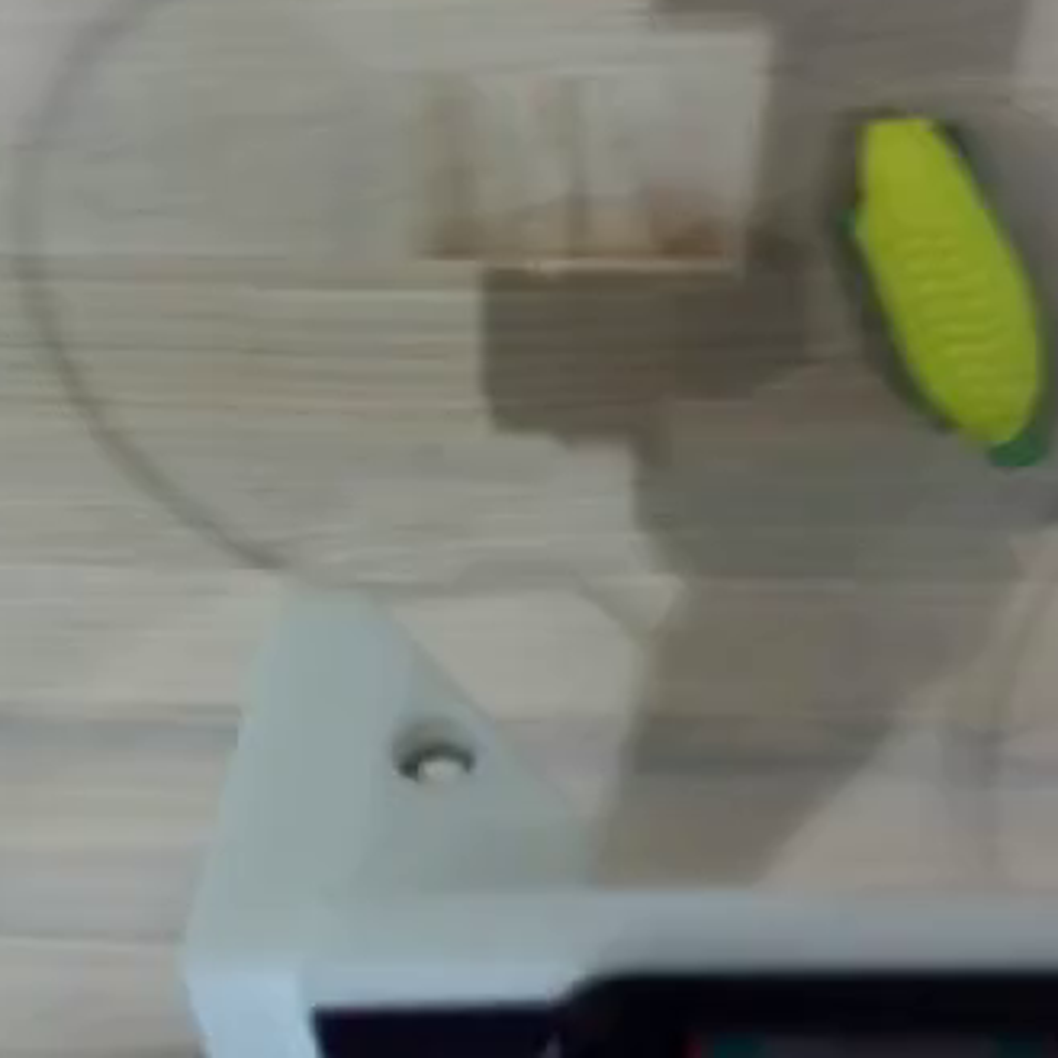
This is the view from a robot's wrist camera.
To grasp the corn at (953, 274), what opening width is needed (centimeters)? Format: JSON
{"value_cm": 3.8}
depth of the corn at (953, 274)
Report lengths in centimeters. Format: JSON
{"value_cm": 29.1}
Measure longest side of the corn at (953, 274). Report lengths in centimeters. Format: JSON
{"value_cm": 10.0}
